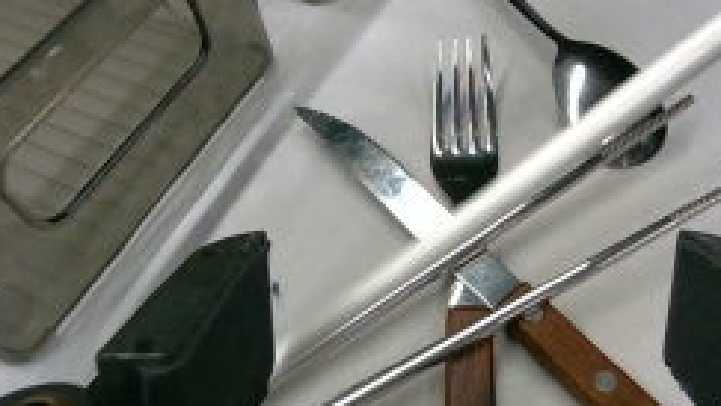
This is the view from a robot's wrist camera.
Q: Say the depth of pixel (553, 75). Give it in mm.
A: Maybe 233 mm.
Q: Distance of the wooden-handled fork @ (464, 108) from camera < 420 mm? True or false?
A: true
Q: Between the dark spoon @ (600, 75) and pixel (609, 10), which is nearer the lens?
A: The dark spoon @ (600, 75) is nearer.
Q: For this image, determine the depth of pixel (81, 63). Give it in mm.
A: It's about 185 mm away.
Q: Would you say pixel (517, 7) is behind the wooden-handled knife @ (378, 176), depth-wise, from the camera's view? True or false?
A: true
Q: Camera distance of pixel (324, 297) in mm?
A: Close to 206 mm.
Q: Is it pixel (310, 309) or pixel (663, 19) that's farther from the camera?
A: I'd go with pixel (663, 19).
